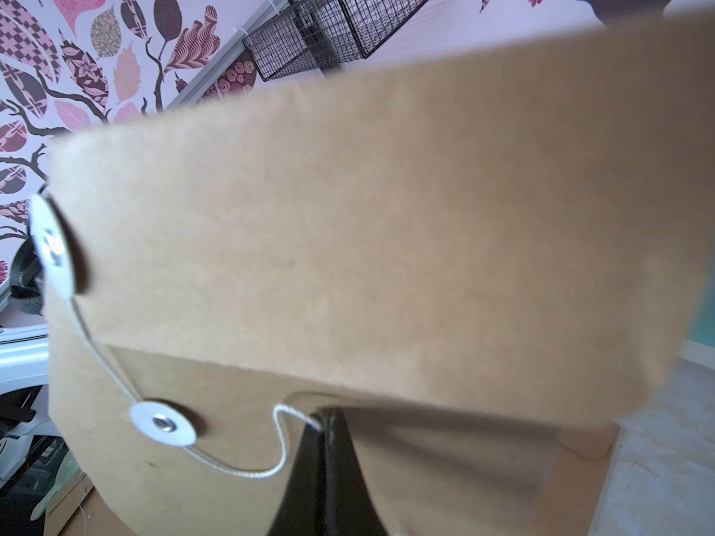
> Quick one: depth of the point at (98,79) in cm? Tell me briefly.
Around 50.6 cm.
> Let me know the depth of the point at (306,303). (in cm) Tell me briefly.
Close to 6.1 cm.
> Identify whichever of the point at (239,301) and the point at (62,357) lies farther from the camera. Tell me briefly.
The point at (62,357) is more distant.
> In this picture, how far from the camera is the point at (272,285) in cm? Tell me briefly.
That's 6.1 cm.
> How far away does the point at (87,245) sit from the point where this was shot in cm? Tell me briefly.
6.7 cm, roughly.
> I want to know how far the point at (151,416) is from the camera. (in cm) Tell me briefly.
Its depth is about 10.8 cm.
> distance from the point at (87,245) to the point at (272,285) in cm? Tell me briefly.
Looks like 5.0 cm.
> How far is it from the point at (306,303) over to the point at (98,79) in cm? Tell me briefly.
roughly 74.1 cm
